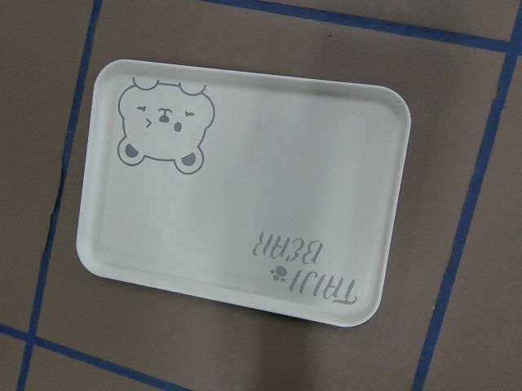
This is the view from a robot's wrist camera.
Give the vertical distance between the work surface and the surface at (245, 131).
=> 0.0 cm.
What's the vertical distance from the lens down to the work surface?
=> 36.3 cm.
